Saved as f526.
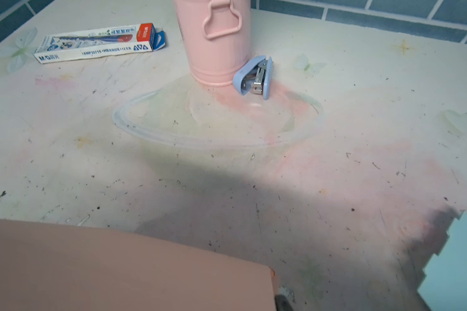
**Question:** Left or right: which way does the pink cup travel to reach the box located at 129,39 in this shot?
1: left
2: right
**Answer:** 1

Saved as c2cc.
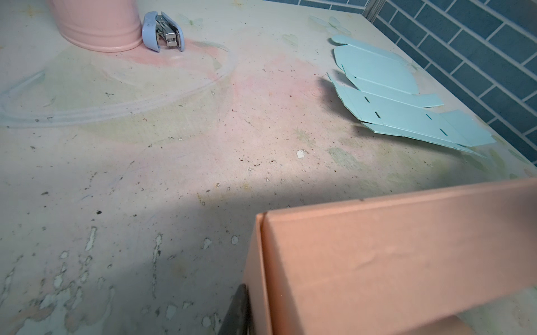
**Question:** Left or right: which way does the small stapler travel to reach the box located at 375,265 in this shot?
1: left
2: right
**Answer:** 2

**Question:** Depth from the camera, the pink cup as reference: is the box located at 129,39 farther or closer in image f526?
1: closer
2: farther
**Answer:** 2

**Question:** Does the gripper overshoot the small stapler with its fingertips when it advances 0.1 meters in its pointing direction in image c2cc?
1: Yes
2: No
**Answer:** 2

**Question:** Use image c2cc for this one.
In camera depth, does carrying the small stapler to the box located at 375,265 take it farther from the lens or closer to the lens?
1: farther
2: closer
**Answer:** 2

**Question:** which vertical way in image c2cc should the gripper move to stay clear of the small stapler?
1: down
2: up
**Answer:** 1

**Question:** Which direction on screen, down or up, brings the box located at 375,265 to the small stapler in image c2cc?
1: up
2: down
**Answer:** 1

